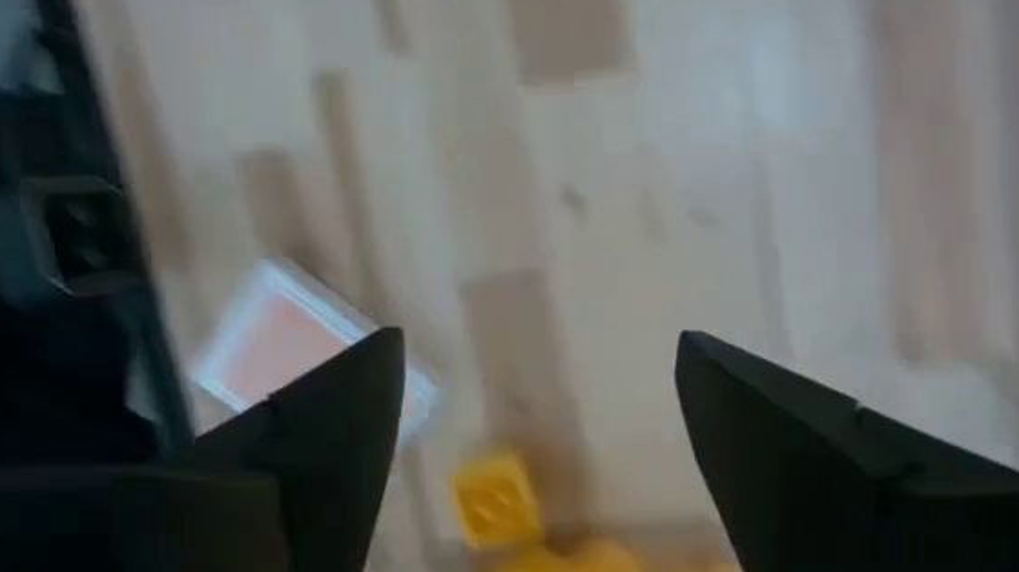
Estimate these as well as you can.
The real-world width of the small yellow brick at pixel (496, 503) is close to 1.3 inches.
